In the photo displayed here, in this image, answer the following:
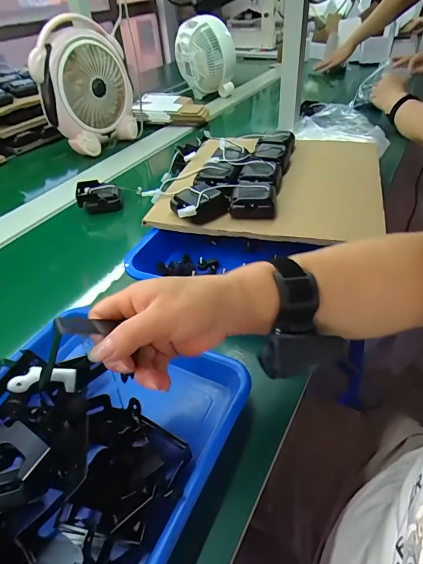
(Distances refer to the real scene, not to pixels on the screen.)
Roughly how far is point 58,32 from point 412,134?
80.4 cm

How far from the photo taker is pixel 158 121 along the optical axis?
41.51 inches

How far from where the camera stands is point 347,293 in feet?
0.993

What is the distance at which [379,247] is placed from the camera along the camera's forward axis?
327 millimetres

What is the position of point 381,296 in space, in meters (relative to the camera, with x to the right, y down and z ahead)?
(0.147, 0.012, 0.309)

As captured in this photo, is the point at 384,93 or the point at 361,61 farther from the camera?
the point at 361,61

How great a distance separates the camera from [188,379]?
41.3cm

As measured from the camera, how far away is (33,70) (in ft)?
2.614

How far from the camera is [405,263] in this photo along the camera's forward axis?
324 mm

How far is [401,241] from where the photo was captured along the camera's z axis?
32.9cm

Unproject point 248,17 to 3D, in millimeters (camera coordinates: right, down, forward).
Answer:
(204, -1443, 1957)

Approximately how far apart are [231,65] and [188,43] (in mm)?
174

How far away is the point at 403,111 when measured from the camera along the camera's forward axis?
0.811m

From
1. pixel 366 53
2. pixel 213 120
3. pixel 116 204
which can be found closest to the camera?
pixel 116 204

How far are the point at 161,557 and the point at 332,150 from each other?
2.342ft

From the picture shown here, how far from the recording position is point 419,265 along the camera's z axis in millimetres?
321

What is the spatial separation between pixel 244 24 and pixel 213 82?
0.998 m

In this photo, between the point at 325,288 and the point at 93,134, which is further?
the point at 93,134

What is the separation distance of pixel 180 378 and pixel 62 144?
0.903 meters

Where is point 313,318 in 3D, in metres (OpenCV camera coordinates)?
(0.087, 0.031, 0.304)

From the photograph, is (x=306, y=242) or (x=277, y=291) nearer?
(x=277, y=291)

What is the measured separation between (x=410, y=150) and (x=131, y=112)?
0.798m

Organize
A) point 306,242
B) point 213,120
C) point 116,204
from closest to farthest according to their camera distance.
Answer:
point 306,242 → point 116,204 → point 213,120
